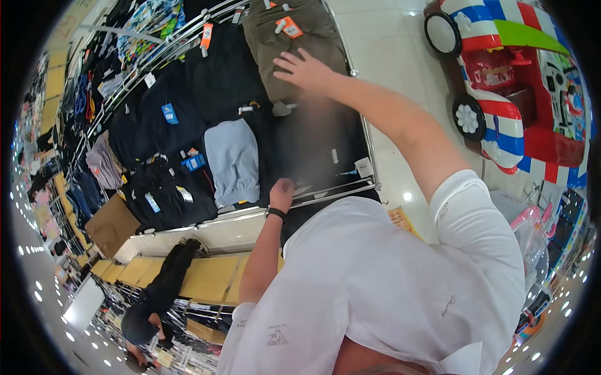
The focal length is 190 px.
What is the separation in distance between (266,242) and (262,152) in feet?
0.925

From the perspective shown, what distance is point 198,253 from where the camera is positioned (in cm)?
219.1

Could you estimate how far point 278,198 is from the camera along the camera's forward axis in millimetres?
562

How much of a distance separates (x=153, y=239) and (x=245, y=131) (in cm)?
282.9

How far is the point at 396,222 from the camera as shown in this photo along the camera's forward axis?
1.395 meters

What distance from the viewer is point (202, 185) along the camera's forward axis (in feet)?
2.184

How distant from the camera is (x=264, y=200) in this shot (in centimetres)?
66.8

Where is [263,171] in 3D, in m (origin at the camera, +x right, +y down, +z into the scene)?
(-0.146, -0.036, 0.629)

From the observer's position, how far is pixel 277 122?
0.625 meters

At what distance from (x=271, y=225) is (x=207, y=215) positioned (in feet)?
1.223

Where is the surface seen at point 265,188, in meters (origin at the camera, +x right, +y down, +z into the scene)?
(-0.147, 0.022, 0.671)

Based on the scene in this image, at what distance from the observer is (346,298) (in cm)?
21.6

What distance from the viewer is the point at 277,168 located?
67.2cm

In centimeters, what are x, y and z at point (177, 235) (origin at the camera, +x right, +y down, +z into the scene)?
(-163.5, 66.9, 194.6)

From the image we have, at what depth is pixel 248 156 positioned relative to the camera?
0.588 metres

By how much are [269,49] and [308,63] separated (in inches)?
4.76
